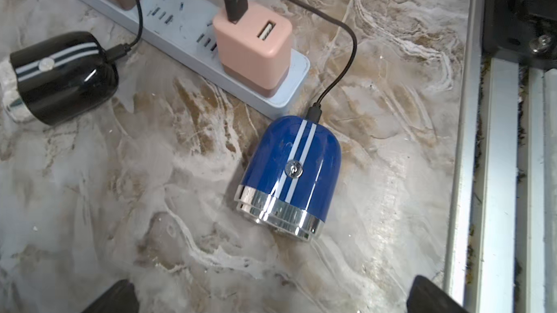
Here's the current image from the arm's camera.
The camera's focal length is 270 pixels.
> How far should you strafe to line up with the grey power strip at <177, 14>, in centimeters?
7.0 left
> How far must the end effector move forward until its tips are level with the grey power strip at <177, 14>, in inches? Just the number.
6.2
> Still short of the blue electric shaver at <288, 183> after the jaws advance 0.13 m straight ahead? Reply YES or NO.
NO.
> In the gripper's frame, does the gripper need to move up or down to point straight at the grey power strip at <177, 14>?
up
